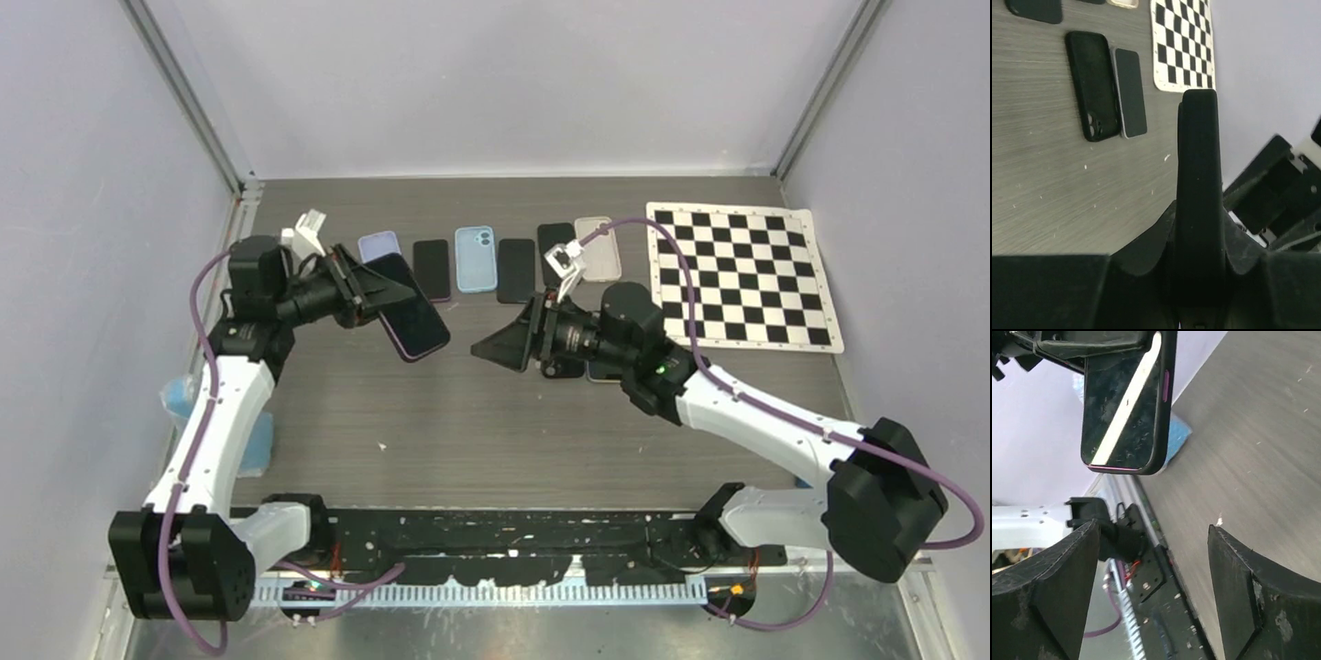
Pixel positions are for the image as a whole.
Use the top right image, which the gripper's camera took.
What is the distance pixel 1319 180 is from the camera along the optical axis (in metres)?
0.28

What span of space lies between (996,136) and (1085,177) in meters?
0.14

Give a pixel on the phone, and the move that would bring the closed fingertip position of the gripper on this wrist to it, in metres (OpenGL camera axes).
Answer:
[1132,94], offset (-0.059, 0.138, -0.370)

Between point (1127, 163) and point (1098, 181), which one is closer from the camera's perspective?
point (1098, 181)

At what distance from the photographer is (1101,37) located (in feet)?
1.48

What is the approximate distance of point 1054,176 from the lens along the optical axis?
0.40 meters

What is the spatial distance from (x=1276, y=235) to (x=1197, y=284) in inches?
9.77

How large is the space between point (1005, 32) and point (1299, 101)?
2.286ft

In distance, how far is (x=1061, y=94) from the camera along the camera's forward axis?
1.328ft

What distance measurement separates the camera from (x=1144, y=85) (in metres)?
0.56

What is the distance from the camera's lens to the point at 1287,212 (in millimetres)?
290

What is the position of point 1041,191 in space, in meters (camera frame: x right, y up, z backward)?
(-0.138, -0.033, -0.386)

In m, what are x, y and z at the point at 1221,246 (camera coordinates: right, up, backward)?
(0.017, -0.022, -0.077)

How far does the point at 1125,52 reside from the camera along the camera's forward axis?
50.0cm

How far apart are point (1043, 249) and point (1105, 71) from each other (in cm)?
26.6

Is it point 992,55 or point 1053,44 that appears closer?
point 992,55

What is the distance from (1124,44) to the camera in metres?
0.51

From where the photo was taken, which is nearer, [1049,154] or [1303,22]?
[1049,154]
